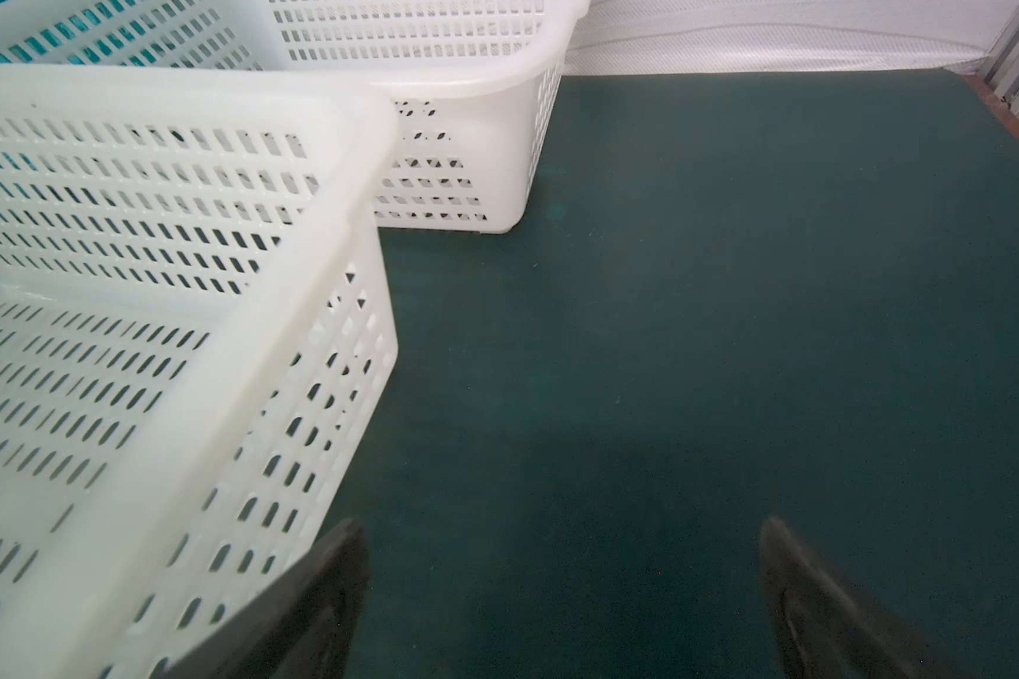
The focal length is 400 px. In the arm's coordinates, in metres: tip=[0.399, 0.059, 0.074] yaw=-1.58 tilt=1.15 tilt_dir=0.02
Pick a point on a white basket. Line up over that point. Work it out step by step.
White basket: pixel (164, 450)
Spot straight below the gripper: (569, 576)
Gap right in the image ≈ -0.061 m
Gap up in the image ≈ 0.005 m
Image right, in the arm's axes = (cos(yaw), sin(yaw)) = (cos(-1.58), sin(-1.58)) = (-0.009, -1.000)
Image up, in the arm's axes = (-sin(yaw), cos(yaw)) = (1.000, -0.009)
Move = gap right × image right + gap up × image up = -0.061 × (-0.009, -1.000) + 0.005 × (1.000, -0.009) = (0.006, 0.061) m
Goal = tip + move = (0.399, 0.059) + (0.006, 0.061) = (0.405, 0.120) m
Length of the move = √(0.006² + 0.061²) = 0.061 m
Lined up to begin with (within 0.02 m)? 0.061 ≥ 0.02, so no
